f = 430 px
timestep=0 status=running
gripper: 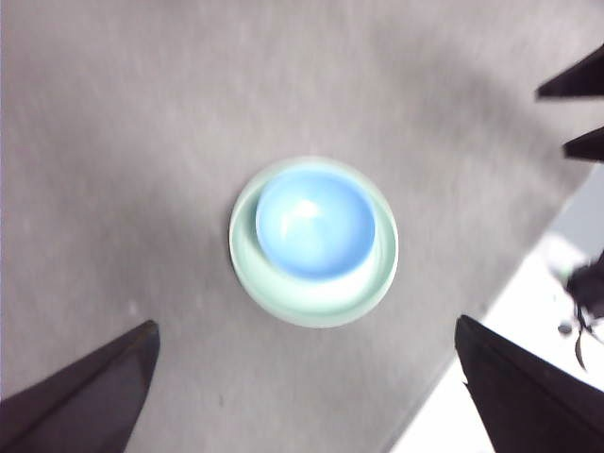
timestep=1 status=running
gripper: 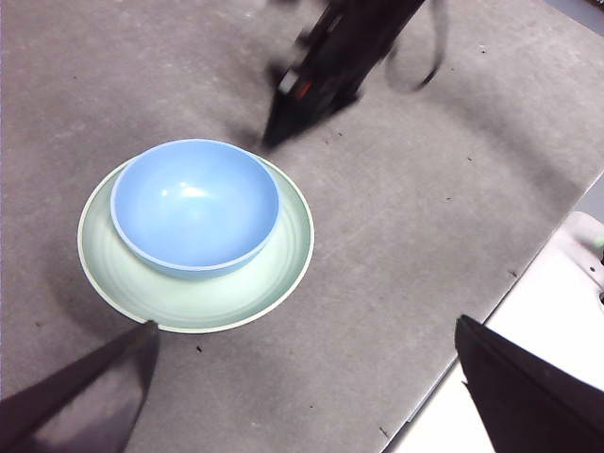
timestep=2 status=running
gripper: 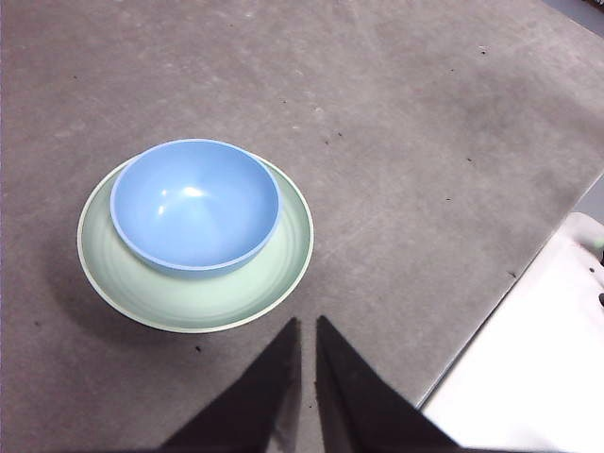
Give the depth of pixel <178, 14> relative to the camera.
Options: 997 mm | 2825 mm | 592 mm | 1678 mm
592 mm

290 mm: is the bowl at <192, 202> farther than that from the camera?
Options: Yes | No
Yes

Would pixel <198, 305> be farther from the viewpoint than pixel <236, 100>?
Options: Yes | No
No

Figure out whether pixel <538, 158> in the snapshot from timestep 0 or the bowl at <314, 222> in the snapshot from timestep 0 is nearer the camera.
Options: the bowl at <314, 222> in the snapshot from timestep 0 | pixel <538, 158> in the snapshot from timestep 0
the bowl at <314, 222> in the snapshot from timestep 0

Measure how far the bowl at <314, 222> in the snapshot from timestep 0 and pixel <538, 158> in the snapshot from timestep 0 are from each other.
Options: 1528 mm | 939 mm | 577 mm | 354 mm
354 mm

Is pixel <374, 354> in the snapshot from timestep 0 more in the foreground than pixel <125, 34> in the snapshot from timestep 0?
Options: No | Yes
Yes

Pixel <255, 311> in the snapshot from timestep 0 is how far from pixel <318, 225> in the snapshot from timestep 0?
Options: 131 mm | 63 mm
131 mm

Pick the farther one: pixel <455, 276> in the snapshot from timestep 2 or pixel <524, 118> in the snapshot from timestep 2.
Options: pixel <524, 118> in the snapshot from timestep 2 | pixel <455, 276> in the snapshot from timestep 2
pixel <524, 118> in the snapshot from timestep 2

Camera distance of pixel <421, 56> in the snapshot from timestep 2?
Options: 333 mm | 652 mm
652 mm

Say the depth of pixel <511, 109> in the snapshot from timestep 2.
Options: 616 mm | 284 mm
616 mm

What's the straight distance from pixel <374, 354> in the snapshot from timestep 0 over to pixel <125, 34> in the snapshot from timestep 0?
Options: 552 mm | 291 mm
552 mm

